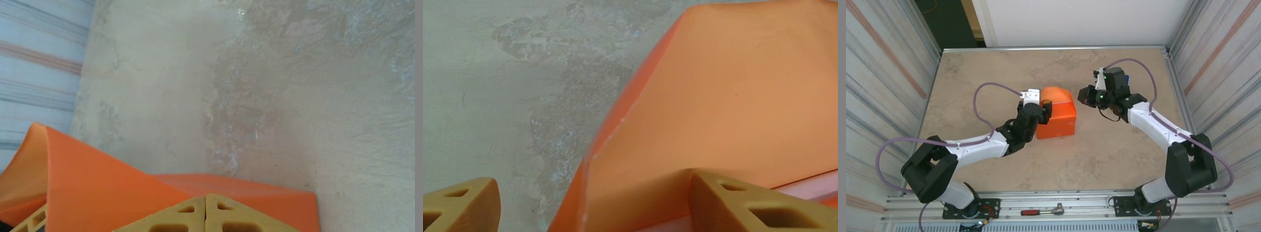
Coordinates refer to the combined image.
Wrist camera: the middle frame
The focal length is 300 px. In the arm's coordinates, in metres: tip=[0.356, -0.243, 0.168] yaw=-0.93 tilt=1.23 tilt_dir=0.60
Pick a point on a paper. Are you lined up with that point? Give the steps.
Paper: pixel (733, 112)
Where the gripper would land if lowered straight down: (592, 188)
Gap right in the picture: about 0.039 m
Gap up in the picture: about 0.014 m
Picture right, in the arm's axes = (cos(yaw), sin(yaw)) = (cos(-0.93), sin(-0.93)) = (0.598, -0.802)
Picture up, in the arm's axes = (-sin(yaw), cos(yaw)) = (0.802, 0.598)
Move = gap right * picture right + gap up * picture up = 0.039 * (0.598, -0.802) + 0.014 * (0.802, 0.598) = (0.035, -0.023) m
New position = tip + move = (0.356, -0.243) + (0.035, -0.023) = (0.391, -0.266) m
Length of the move = sqrt(0.035^2 + (-0.023)^2) = 0.042 m
Lined up (within 0.02 m)? 0.042 >= 0.02, so no
